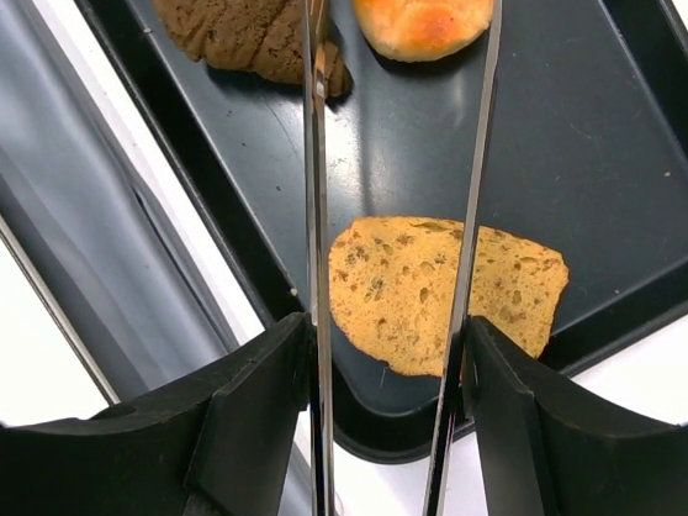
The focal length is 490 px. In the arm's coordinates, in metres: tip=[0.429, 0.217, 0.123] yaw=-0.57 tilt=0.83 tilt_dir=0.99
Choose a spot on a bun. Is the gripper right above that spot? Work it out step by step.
Bun: pixel (414, 14)
Spot straight below the gripper: (392, 296)
Error right in the image ≈ 0.009 m
Error up in the image ≈ 0.125 m
Image right, in the arm's axes = (cos(yaw), sin(yaw)) = (cos(-0.57), sin(-0.57)) = (0.842, -0.540)
Image up, in the arm's axes = (-sin(yaw), cos(yaw)) = (0.540, 0.842)
Move = error right · image right + error up · image up = 0.009 · (0.842, -0.540) + 0.125 · (0.540, 0.842) = (0.075, 0.100) m
Goal = tip + move = (0.429, 0.217) + (0.075, 0.100) = (0.504, 0.317) m
Distance to move = √(0.075² + 0.100²) = 0.125 m
Lined up (within 0.02 m)? 0.125 ≥ 0.02, so no
